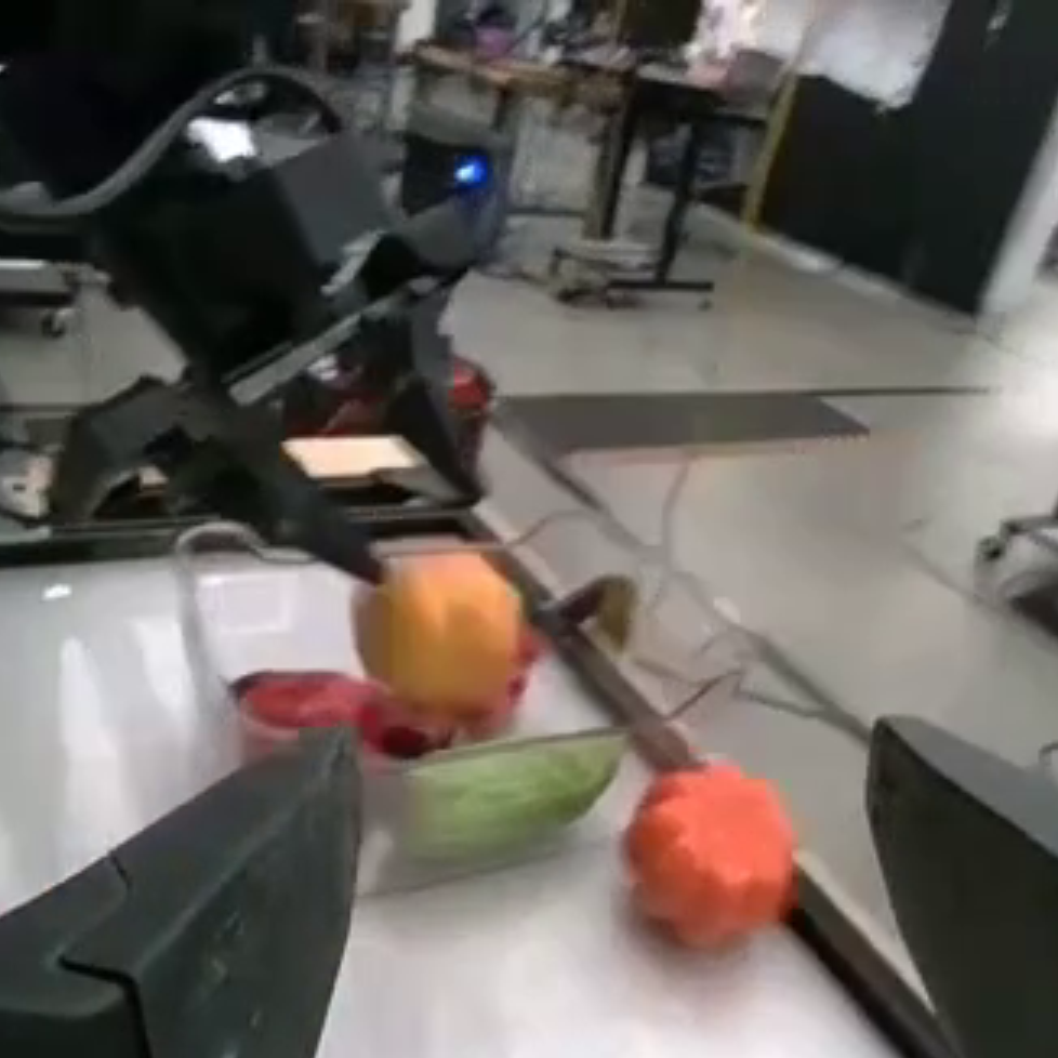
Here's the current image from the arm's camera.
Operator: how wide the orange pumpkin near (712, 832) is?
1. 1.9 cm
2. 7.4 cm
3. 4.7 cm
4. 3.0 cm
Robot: 2
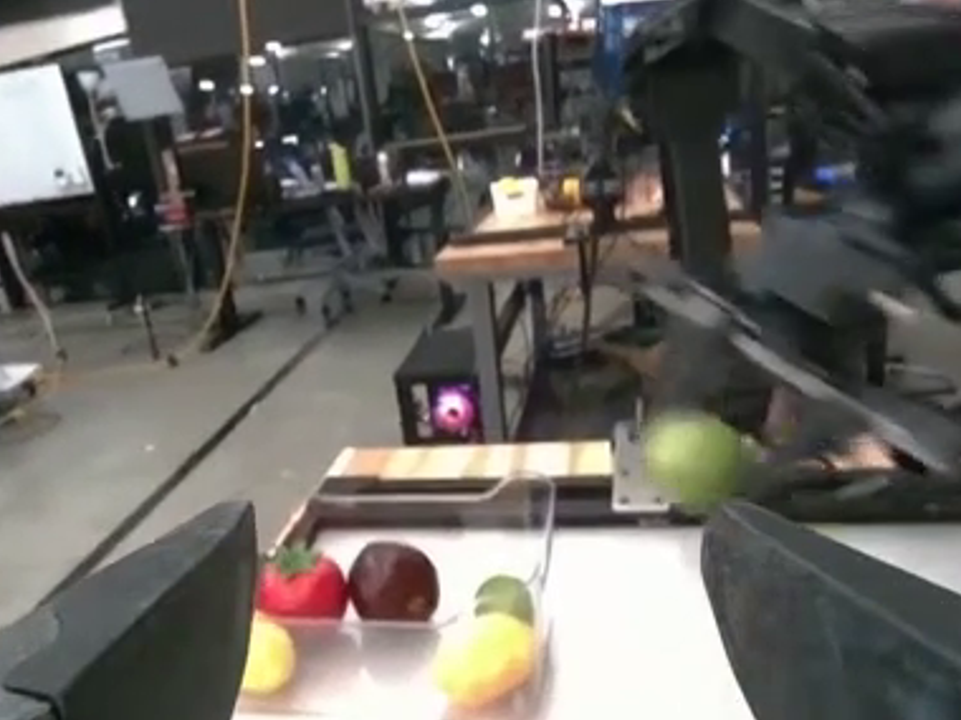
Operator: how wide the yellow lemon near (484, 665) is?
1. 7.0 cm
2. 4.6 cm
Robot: 1
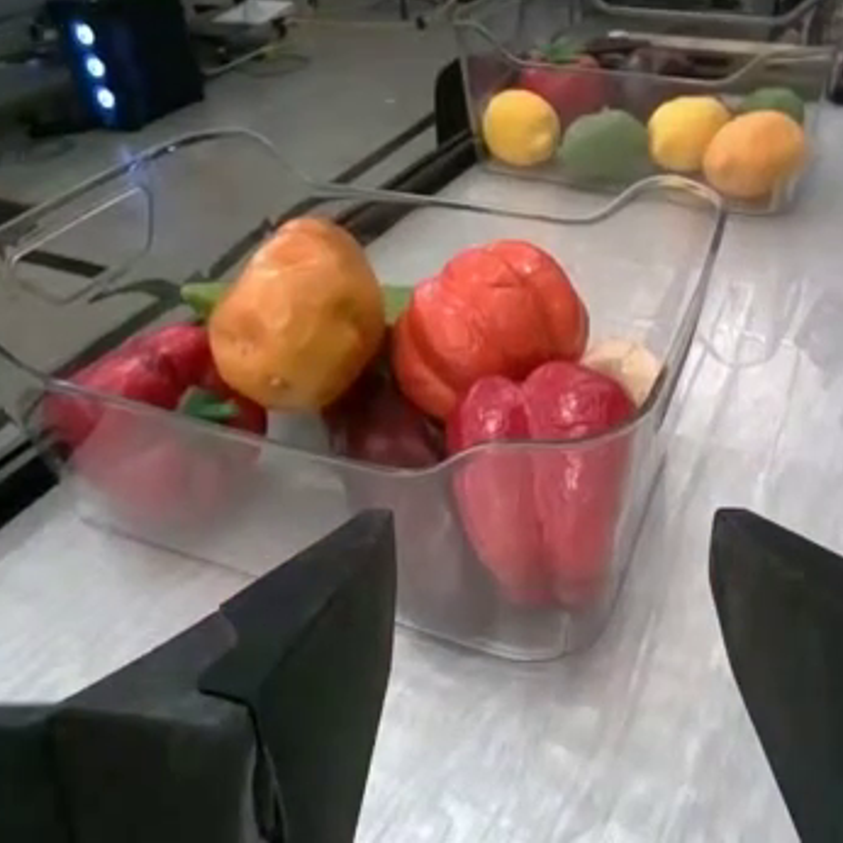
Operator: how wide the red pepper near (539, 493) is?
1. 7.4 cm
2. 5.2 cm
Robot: 2
